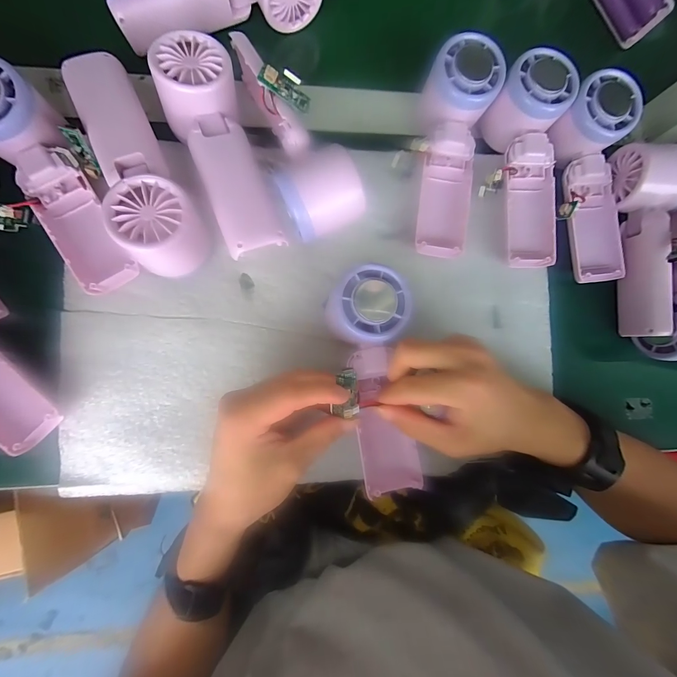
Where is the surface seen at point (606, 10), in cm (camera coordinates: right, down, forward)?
(26.7, -32.7, 32.3)

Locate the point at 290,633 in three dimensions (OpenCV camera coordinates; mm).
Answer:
(-37, 225, 247)

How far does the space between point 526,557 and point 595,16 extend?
55.2 cm

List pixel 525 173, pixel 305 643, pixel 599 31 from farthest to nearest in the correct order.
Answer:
1. pixel 599 31
2. pixel 525 173
3. pixel 305 643

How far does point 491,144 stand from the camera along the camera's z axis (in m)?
0.294

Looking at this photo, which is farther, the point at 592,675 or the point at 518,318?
the point at 518,318

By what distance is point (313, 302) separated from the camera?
27.3 centimetres

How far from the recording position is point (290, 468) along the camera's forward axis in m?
0.209

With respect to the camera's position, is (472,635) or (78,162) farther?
(78,162)

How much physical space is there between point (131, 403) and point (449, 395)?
236mm

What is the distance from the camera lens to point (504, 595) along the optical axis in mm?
246

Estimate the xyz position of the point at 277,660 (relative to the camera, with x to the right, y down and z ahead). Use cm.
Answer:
(-4.4, 23.2, 23.3)

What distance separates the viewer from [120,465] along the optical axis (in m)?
0.253

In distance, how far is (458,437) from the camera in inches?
8.19

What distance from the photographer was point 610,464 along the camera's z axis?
0.237m

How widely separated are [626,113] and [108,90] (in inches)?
15.67

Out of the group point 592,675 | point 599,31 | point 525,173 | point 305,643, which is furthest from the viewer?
point 599,31

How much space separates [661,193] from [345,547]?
44.6 centimetres

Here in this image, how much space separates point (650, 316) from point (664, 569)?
19.4 centimetres

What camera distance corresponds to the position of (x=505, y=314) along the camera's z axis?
0.941 feet

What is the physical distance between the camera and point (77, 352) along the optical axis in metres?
0.248

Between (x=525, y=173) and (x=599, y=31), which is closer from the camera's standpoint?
(x=525, y=173)

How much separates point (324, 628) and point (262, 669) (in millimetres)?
51
